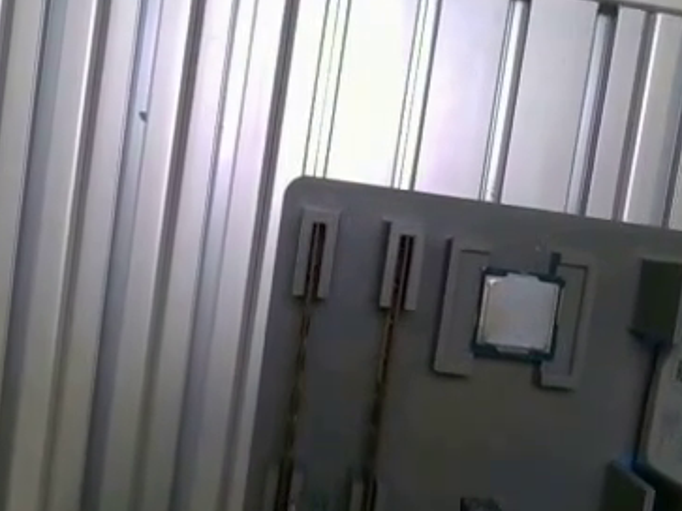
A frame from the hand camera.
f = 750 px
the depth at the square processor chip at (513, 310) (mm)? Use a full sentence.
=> Looking through the camera, the square processor chip at (513, 310) is about 313 mm away.
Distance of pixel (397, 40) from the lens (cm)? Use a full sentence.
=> In camera coordinates, pixel (397, 40) has a depth of 32.7 cm.
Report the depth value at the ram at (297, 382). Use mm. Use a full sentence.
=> The z-distance from the camera to the ram at (297, 382) is 320 mm.
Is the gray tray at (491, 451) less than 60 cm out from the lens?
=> yes
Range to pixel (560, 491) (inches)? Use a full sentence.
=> The distance between the lens and pixel (560, 491) is 12.9 in.
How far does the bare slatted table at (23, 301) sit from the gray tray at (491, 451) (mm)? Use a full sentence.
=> The real-world distance between the gray tray at (491, 451) and the bare slatted table at (23, 301) is approximately 217 mm.
